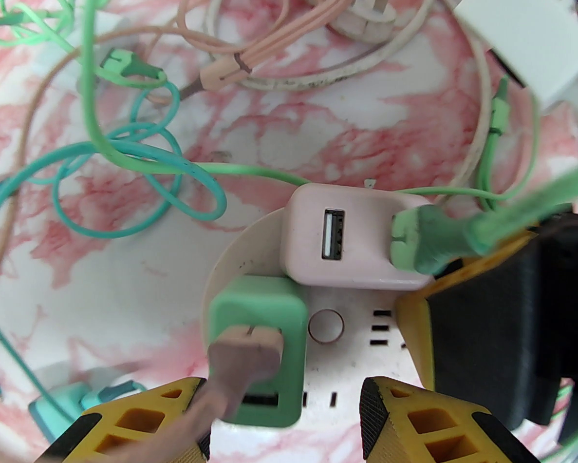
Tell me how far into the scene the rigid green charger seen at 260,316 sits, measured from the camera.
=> ~8.3 centimetres
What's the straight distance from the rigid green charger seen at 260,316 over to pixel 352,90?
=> ~12.8 centimetres
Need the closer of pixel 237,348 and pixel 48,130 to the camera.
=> Pixel 237,348
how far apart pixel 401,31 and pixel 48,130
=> ~22.0 centimetres
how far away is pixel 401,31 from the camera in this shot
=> ~15.6 centimetres
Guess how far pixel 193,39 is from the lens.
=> ~14.9 centimetres
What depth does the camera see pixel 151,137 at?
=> ~15.3 centimetres
